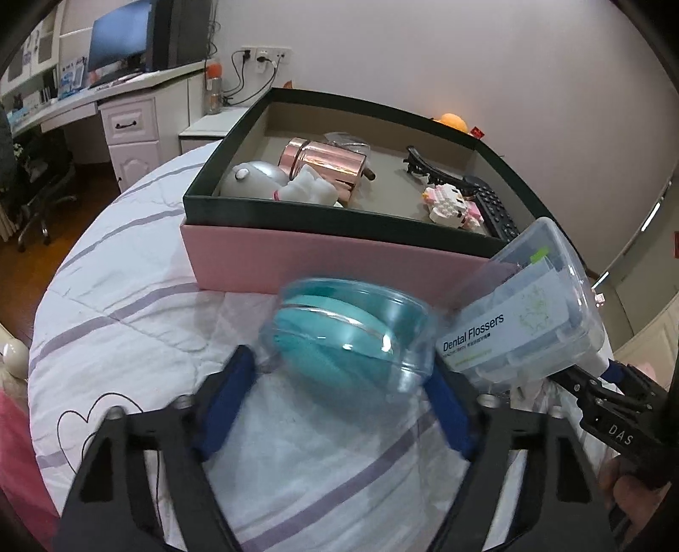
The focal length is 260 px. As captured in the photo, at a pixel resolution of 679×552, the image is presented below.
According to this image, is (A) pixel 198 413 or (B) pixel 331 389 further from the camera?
(B) pixel 331 389

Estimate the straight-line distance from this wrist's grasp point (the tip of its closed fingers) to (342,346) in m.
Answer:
0.05

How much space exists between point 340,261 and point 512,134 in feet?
5.15

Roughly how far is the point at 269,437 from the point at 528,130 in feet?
5.58

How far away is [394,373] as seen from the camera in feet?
0.27

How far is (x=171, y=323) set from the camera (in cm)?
10.9

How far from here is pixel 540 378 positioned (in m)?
0.08

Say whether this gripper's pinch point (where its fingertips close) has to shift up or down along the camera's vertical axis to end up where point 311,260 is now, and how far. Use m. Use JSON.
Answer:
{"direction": "up", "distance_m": 0.043}

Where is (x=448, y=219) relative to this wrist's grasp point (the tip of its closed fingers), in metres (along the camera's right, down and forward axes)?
(0.089, -0.081, 0.054)

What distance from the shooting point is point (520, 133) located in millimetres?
1020

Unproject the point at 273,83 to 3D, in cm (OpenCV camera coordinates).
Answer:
(-28.6, -93.7, 96.7)

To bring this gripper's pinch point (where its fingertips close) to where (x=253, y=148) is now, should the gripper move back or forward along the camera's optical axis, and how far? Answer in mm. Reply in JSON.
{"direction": "forward", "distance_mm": 66}

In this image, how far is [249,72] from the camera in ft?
2.98

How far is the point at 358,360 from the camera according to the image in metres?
0.08

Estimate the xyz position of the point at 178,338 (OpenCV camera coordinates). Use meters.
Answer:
(-0.073, 0.028, 0.106)

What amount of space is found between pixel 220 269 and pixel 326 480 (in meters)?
0.11

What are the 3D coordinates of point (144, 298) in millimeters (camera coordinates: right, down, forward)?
(-100, 10, 112)

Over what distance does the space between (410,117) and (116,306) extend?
1.090 feet

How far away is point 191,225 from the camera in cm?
9.7

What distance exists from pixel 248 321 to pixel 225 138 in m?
0.10

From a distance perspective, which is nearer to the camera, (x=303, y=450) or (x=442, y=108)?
(x=303, y=450)

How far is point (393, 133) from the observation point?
0.28 meters

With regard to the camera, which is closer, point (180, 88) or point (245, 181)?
point (245, 181)

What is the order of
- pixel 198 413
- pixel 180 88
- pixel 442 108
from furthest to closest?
1. pixel 442 108
2. pixel 180 88
3. pixel 198 413

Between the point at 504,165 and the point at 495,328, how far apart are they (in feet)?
0.82

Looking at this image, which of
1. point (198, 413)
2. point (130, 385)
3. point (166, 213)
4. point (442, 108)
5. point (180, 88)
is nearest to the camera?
point (198, 413)

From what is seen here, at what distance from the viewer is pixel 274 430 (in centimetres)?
9.2
